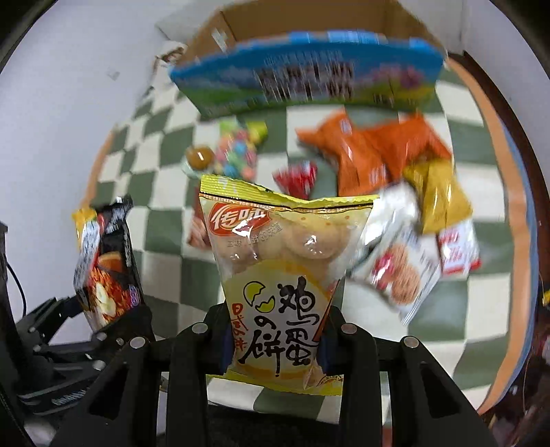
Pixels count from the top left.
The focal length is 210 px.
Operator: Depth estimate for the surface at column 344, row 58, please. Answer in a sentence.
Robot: The distance between the lens and the surface at column 344, row 58 is 0.165 m.
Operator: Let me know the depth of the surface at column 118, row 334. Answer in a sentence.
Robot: The camera is separated from the surface at column 118, row 334 by 0.091 m.
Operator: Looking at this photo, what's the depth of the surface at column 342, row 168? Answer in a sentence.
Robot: The distance between the lens and the surface at column 342, row 168 is 0.224 m.
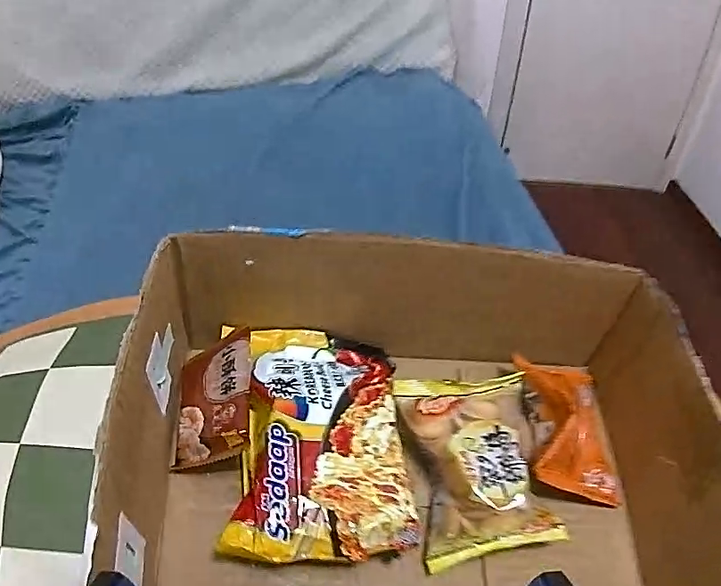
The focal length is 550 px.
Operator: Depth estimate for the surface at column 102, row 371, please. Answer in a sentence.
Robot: The distance between the lens and the surface at column 102, row 371 is 0.371 m.
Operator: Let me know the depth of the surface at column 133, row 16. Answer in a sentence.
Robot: The camera is separated from the surface at column 133, row 16 by 1.309 m.
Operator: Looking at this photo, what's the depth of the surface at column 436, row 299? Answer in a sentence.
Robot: The distance between the lens and the surface at column 436, row 299 is 0.371 m.
